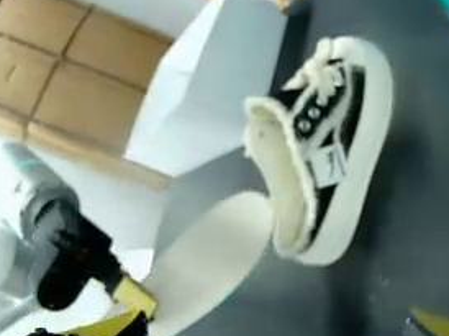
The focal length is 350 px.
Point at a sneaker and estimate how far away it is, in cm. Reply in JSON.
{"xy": [315, 138], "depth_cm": 31.2}
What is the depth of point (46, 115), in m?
1.278
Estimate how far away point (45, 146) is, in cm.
131.7
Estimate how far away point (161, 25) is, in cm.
175.7
